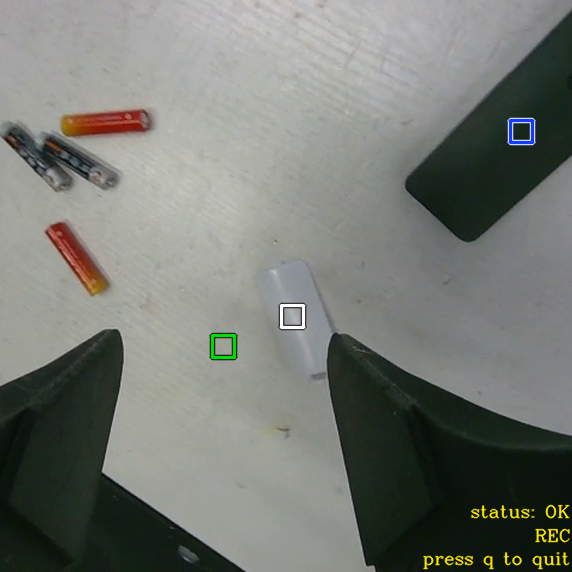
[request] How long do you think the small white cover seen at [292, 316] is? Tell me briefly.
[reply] Roughly 65 millimetres at its longest.
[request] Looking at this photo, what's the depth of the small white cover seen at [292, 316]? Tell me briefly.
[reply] The camera is 235 millimetres from the small white cover seen at [292, 316].
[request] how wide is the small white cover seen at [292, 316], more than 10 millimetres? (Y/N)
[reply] Y
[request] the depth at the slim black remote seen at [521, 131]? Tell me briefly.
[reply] 175 millimetres or so.
